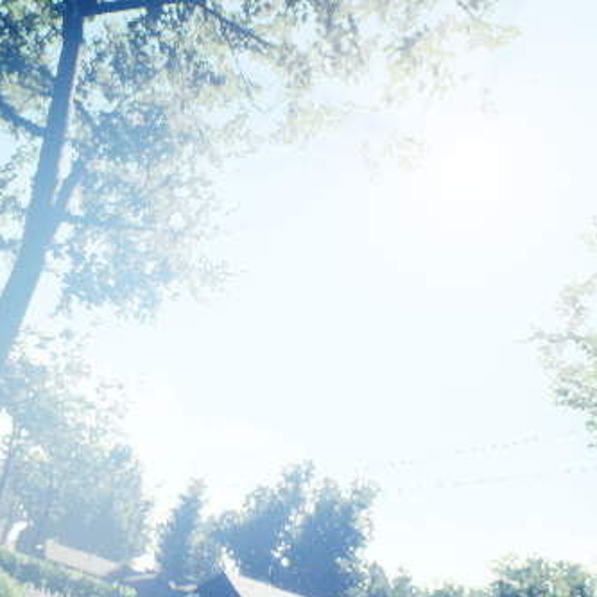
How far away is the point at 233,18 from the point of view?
462 inches

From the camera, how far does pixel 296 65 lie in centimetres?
1297

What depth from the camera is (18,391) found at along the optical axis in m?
49.4

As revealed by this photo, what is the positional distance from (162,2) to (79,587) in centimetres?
6893

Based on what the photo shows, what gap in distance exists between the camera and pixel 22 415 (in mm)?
45244

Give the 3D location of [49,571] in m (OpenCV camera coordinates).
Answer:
(-30.15, 32.75, 63.55)

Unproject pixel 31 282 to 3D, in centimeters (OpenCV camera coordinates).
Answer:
(-505, -28, 1017)

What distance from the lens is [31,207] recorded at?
10506 mm

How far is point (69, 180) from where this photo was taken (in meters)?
12.3

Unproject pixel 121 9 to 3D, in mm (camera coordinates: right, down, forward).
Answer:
(-3561, -5599, 11157)

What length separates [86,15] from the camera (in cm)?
1125

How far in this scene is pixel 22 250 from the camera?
10.3 meters

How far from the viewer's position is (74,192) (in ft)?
39.9

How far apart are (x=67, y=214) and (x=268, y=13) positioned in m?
6.25
